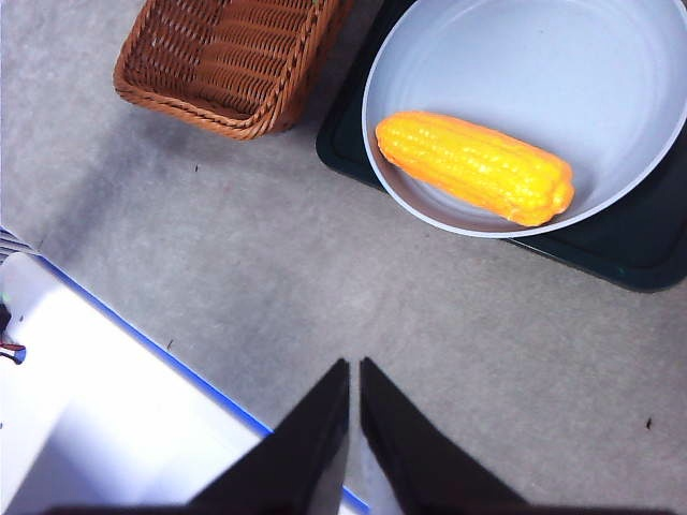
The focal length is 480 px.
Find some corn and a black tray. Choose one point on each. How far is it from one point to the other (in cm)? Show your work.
Corn: at (480, 165), depth ~ 28.3 cm
Black tray: at (633, 244), depth ~ 28.0 cm
Offset across the image ~ 9.8 cm
Depth offset = 28.3 - 28.0 = 0.3 cm
Distance = sqrt(offset across the image**2 + depth offset**2) = sqrt(9.8**2 + 0.3**2) = 9.8 cm
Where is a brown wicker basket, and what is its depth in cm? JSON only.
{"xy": [230, 67], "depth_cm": 44.3}
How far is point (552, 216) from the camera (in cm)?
27.5
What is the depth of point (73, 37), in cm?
58.2
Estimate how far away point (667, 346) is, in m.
0.264
